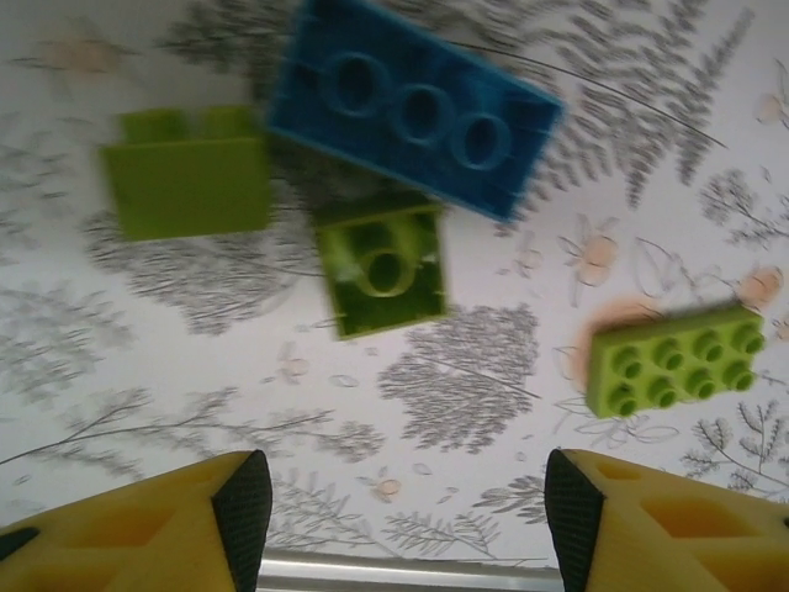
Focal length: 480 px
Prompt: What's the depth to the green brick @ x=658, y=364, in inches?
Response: The green brick @ x=658, y=364 sits about 6.6 inches away.

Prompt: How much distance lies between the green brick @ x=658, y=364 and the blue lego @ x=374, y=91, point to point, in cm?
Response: It comes to 13.4 centimeters.

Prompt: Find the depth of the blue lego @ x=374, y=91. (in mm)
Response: The camera is 107 millimeters from the blue lego @ x=374, y=91.

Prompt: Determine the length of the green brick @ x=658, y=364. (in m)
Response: Around 0.066 meters long.

